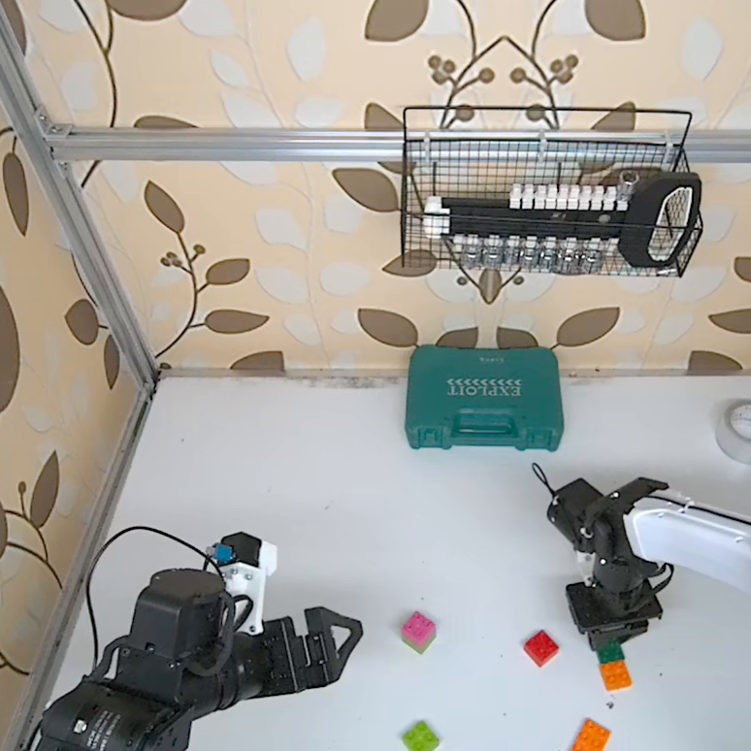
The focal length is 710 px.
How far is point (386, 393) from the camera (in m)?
1.202
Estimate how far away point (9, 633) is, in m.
0.870
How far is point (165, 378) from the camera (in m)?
1.250
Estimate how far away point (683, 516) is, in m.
0.648
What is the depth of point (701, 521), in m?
0.629
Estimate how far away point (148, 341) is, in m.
1.222
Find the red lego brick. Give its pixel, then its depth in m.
(540, 647), 0.905 m
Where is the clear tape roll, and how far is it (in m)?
(748, 431), 1.143 m
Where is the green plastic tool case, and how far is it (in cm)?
(457, 398), 114.1 cm
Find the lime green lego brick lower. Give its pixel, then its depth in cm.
(420, 740), 83.5 cm
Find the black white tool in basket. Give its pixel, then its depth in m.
(651, 218), 0.848 m
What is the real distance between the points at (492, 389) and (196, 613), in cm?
69.3
